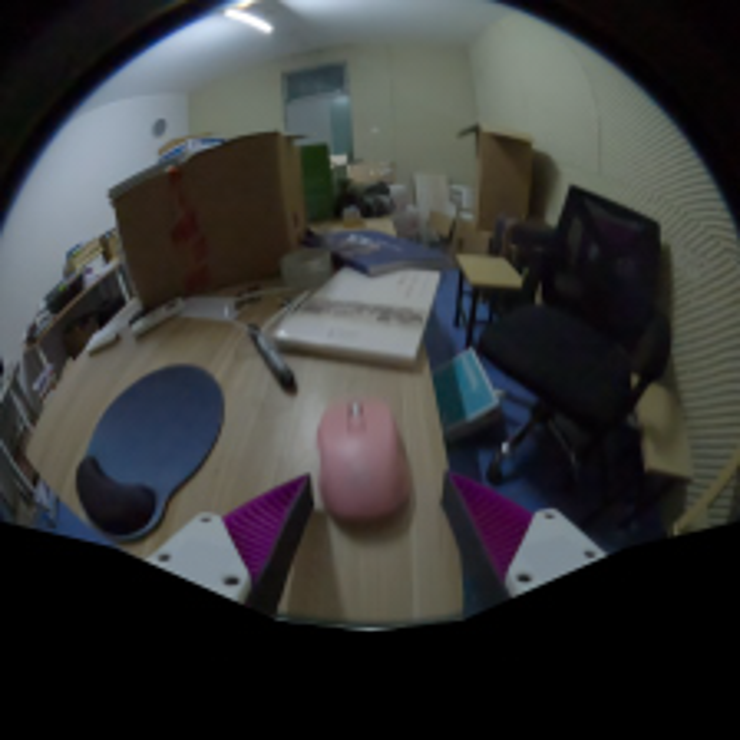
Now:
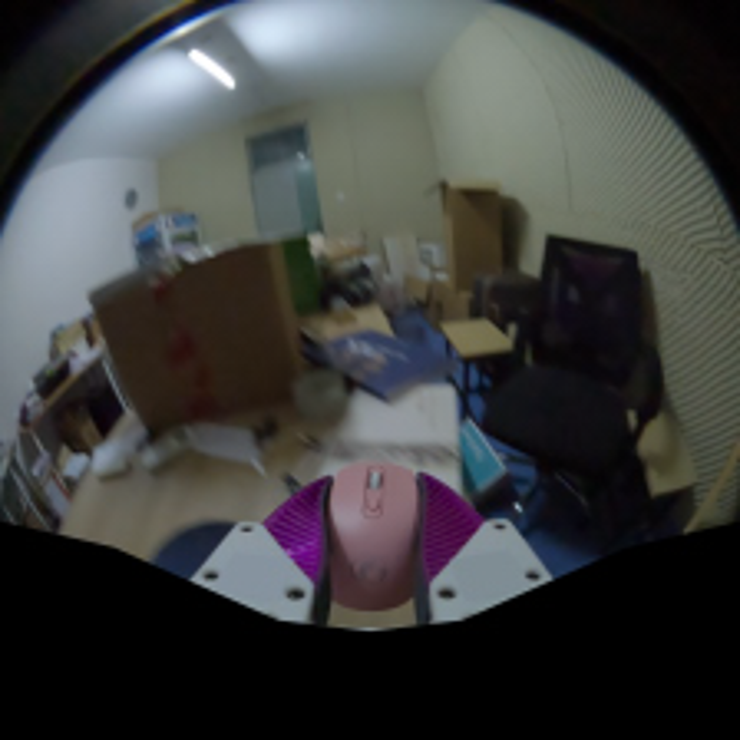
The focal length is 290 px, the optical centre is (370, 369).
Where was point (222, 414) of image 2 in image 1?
[215, 288]
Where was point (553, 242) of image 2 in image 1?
[576, 193]
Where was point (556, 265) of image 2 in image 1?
[578, 218]
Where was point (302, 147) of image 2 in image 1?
[340, 83]
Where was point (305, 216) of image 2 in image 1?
[337, 145]
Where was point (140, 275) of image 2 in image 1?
[157, 166]
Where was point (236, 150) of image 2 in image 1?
[272, 83]
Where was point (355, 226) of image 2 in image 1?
[386, 159]
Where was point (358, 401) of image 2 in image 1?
[341, 274]
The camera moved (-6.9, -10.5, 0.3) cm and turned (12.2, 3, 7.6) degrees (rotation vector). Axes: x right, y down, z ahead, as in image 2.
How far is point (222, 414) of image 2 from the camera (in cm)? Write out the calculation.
In image 1: (215, 288)
Lens distortion: too large to triangulate
Depth ≈ 54.4 cm
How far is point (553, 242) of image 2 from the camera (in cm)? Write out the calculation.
In image 1: (576, 193)
Lens distortion: too large to triangulate
Depth ≈ 93.3 cm
